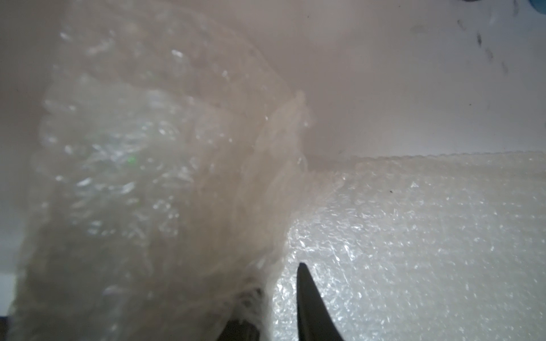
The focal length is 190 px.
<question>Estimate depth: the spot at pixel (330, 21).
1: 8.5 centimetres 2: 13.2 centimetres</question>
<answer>2</answer>
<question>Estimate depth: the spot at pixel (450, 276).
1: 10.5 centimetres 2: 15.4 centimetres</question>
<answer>2</answer>
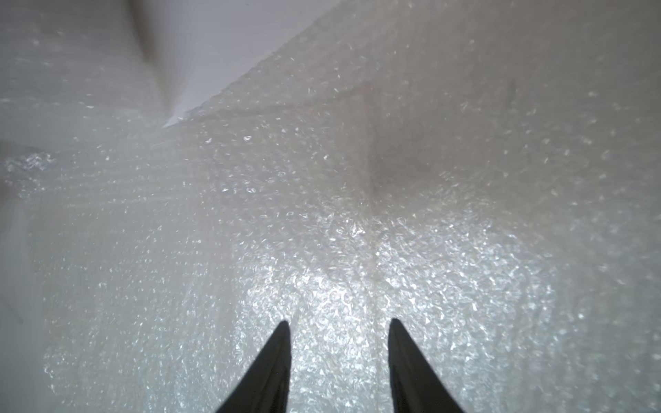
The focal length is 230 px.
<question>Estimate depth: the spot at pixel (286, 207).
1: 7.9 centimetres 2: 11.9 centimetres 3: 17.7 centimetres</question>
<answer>3</answer>
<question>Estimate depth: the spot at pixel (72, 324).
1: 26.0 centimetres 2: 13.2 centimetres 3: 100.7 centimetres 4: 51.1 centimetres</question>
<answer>1</answer>
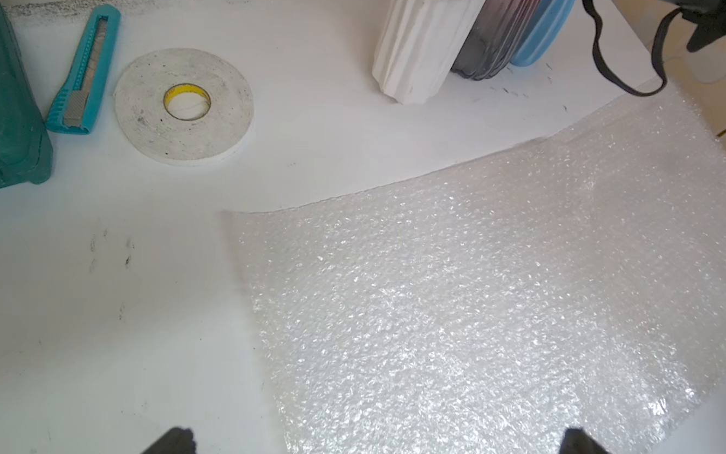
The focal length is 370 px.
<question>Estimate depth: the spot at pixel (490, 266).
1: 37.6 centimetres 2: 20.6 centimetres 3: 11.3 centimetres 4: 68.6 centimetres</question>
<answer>1</answer>
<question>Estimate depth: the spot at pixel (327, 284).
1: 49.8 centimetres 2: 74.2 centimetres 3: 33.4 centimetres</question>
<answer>3</answer>
